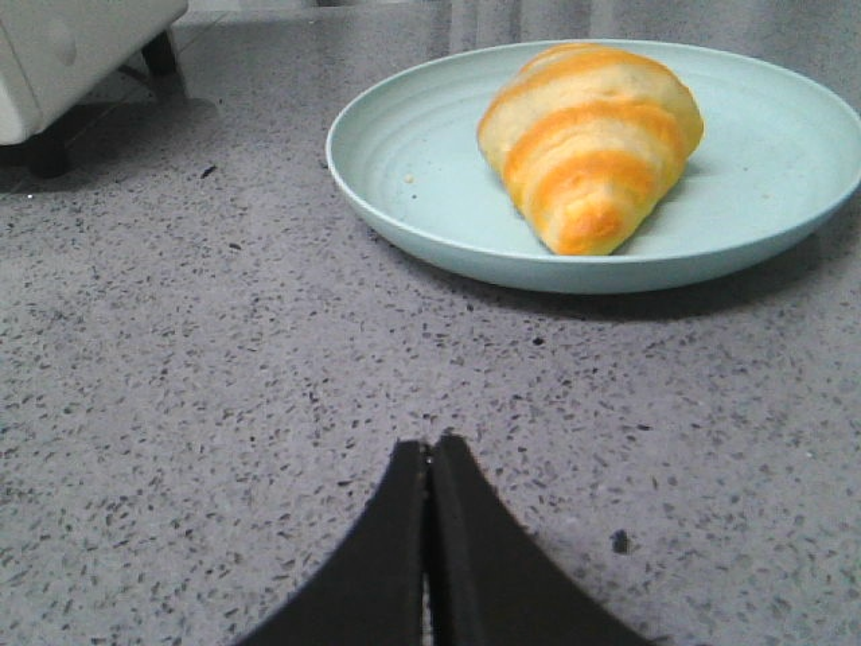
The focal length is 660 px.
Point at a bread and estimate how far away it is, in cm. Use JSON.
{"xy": [591, 141], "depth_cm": 22.4}
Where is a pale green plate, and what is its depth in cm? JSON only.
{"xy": [405, 176], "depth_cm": 28.7}
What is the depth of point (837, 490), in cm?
15.4
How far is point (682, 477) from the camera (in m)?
0.160
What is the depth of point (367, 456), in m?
0.172
